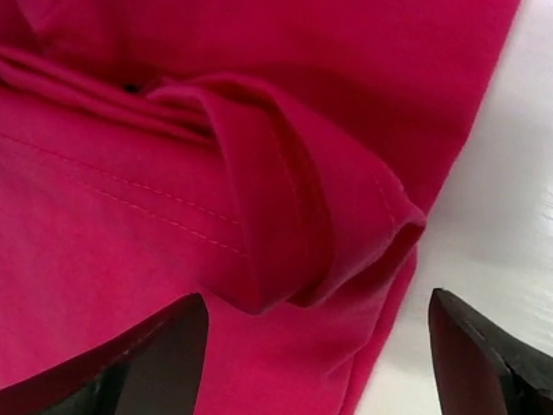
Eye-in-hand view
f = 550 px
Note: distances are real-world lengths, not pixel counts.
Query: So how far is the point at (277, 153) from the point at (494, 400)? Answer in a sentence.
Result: The Euclidean distance from the point at (277, 153) to the point at (494, 400) measures 6.3 cm.
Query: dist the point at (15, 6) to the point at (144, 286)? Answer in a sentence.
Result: The segment joining the point at (15, 6) and the point at (144, 286) has a length of 8.5 cm.
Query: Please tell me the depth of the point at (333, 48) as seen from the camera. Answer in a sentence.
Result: The depth of the point at (333, 48) is 13.3 cm.
